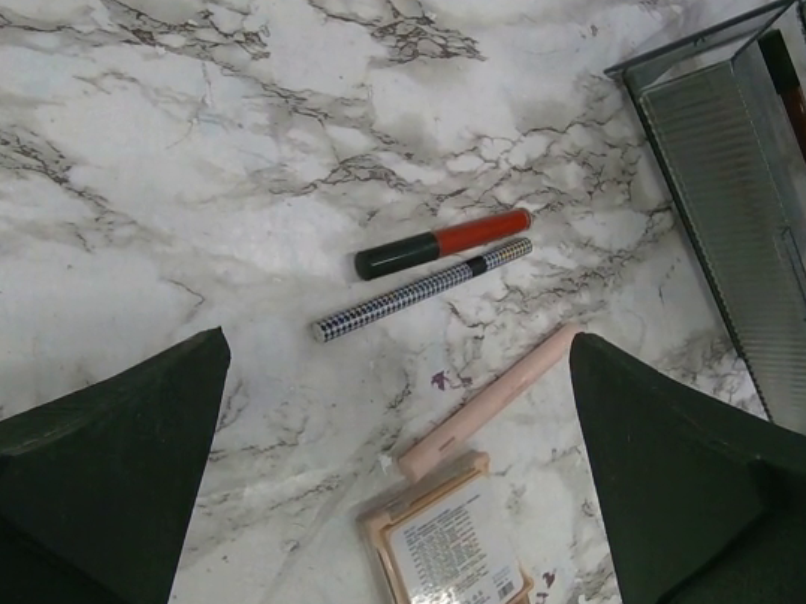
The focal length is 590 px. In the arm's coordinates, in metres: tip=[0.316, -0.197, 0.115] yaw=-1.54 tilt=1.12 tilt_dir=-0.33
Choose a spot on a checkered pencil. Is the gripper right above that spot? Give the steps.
Checkered pencil: at (353, 317)
Where the gripper would land: (253, 344)
Gap right in the picture ≈ 0.039 m
Gap up in the picture ≈ 0.012 m
Picture right, in the arm's axes = (cos(yaw), sin(yaw)) = (cos(-1.54), sin(-1.54)) = (0.031, -1.000)
Picture up, in the arm's axes = (-sin(yaw), cos(yaw)) = (1.000, 0.031)
Move = gap right × picture right + gap up × picture up = 0.039 × (0.031, -1.000) + 0.012 × (1.000, 0.031) = (0.013, -0.039) m
New position = tip + move = (0.316, -0.197) + (0.013, -0.039) = (0.329, -0.236) m
Length of the move = √(0.013² + (-0.039)²) = 0.041 m
Lined up (within 0.02 m)? 0.041 ≥ 0.02, so no
